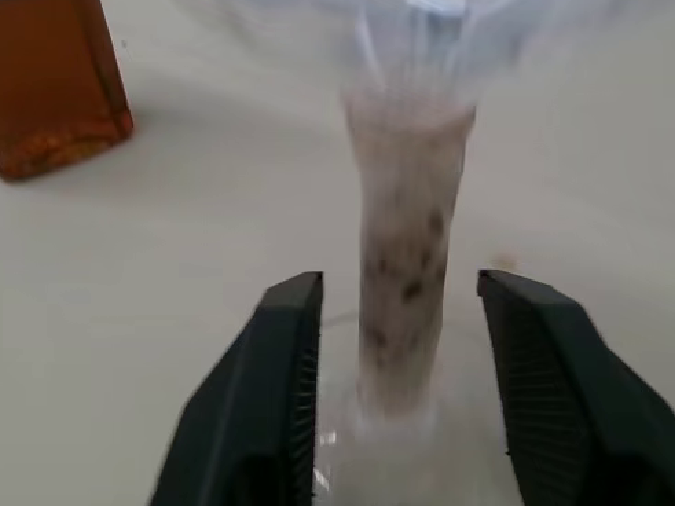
The stem at 406,238 lies at a distance from the spot at pixel 417,407 of about 3.4 cm.
Between the spot at pixel 388,314 and the spot at pixel 370,325, the distance is 0.5 cm.
The distance from the camera to the stem at 406,238 comes out to 8.9 cm.
From the look of it, the spot at pixel 509,343 is 8.3 cm from the camera.
Along the camera's viewing axis, the spot at pixel 417,407 is 10.1 cm out.
Of the spot at pixel 131,139 and the spot at pixel 388,314, the more remote from the camera is the spot at pixel 131,139.
The distance of the spot at pixel 183,415 from the spot at pixel 435,289 is about 4.7 cm.
The distance from the camera to the spot at pixel 435,289 exceeds that to the spot at pixel 183,415 by 2.8 cm.
